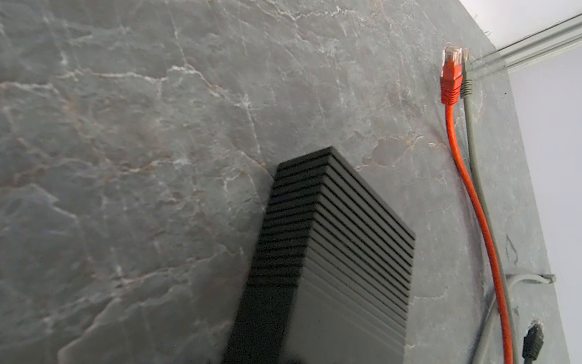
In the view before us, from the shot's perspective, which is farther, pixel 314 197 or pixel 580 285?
pixel 580 285

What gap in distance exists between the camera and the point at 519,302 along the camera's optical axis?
37.8 centimetres

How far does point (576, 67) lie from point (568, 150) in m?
0.13

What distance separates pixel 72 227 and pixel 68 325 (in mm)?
22

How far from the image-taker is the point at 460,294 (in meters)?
0.26

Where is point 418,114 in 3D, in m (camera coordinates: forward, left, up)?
(0.268, -0.097, 0.048)

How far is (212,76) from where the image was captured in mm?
124

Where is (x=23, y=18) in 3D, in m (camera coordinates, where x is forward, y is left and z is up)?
(0.082, 0.068, 0.039)

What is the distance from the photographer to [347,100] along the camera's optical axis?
0.19 metres

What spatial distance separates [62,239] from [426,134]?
255 millimetres

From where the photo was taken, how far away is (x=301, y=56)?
0.555ft

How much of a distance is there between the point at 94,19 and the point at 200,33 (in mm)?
38

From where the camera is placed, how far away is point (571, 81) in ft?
2.00

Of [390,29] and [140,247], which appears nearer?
[140,247]

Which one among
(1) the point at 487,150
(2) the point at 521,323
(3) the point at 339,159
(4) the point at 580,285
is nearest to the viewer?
(3) the point at 339,159

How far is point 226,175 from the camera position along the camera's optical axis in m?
0.12

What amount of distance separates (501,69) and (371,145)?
500mm

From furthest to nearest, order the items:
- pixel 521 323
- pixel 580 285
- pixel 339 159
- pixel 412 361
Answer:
1. pixel 580 285
2. pixel 521 323
3. pixel 412 361
4. pixel 339 159

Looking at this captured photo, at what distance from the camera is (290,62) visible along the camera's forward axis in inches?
6.35

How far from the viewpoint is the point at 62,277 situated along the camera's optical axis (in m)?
0.08

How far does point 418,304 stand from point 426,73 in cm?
18.5

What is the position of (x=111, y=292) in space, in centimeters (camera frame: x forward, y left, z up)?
(8.3, 4.7, -2.7)
